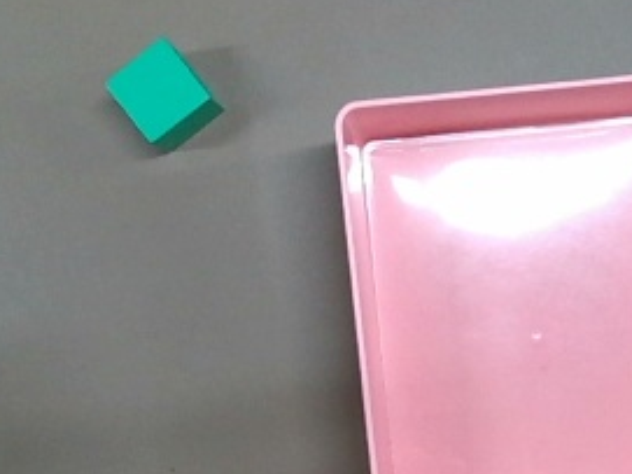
Operator: Between the spot at pixel (73, 22) and the spot at pixel (316, 330), how far is it (cm)?
Robot: roughly 26.8 cm
Operator: Between the spot at pixel (479, 127) and the spot at pixel (246, 407), what's the distance (cm)?
Robot: Somewhere around 25.5 cm.
Operator: need distance the spot at pixel (295, 458) to the spot at pixel (404, 183)
(in cm)
Robot: approx 21.0 cm
Operator: Tell me the distance between the camera and the spot at pixel (316, 330). (in cm)
Robot: About 63.8 cm from the camera.
Operator: Find the distance between the spot at pixel (479, 127) and the camera. (in cm)
Robot: That's 62.0 cm.
Operator: Depth estimate for the spot at pixel (246, 407), please. (in cm)
Robot: The depth is 64.3 cm.
Operator: From the camera, how far is the spot at pixel (295, 458) (cm)?
Robot: It's roughly 63.9 cm from the lens.
